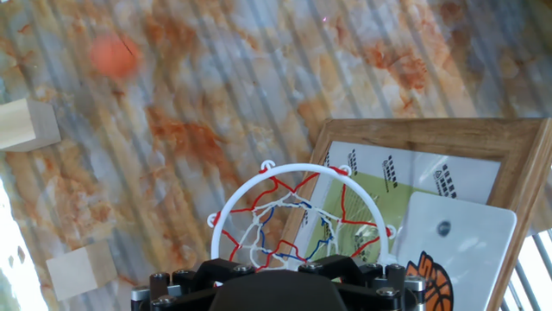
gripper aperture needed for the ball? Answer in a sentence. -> From the image, the width of the ball is estimated at 77 mm.
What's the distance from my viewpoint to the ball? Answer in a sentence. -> The z-distance from the camera to the ball is 593 mm.
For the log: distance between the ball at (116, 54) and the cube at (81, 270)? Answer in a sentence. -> The actual distance between the ball at (116, 54) and the cube at (81, 270) is close to 316 mm.
